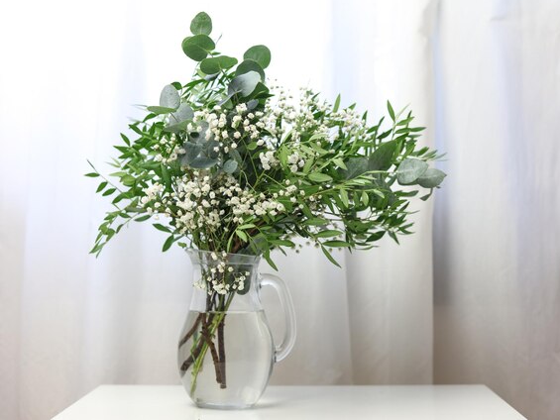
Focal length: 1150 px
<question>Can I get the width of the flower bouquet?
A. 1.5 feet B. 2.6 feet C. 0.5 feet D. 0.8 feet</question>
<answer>A.</answer>
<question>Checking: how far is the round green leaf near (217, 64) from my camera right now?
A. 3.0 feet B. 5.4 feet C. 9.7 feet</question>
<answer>B.</answer>
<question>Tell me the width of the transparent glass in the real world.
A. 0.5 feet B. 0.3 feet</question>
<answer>A.</answer>
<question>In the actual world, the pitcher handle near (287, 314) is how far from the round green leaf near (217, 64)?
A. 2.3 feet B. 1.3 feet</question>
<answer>B.</answer>
